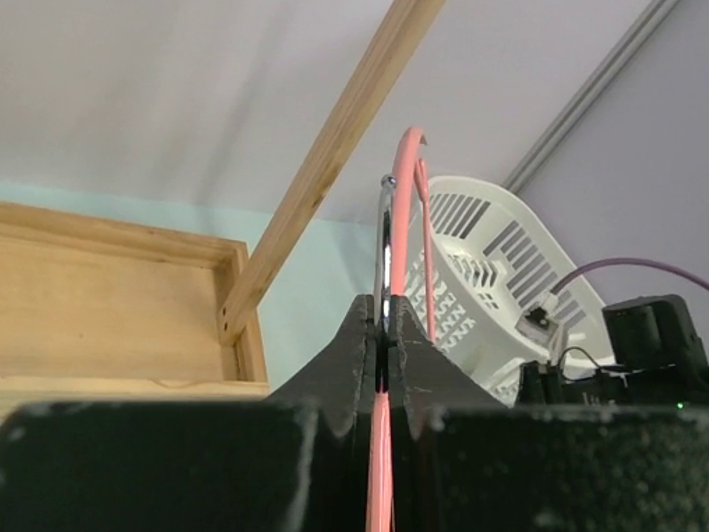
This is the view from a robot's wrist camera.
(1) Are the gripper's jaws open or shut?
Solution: Shut on a pink item
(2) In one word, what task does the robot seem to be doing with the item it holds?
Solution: Hanging
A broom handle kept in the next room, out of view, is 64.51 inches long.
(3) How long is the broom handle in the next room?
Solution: 64.51 inches
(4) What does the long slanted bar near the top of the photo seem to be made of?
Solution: It seems to be made of wood.
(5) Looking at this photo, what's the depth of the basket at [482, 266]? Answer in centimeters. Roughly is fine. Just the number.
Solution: 107
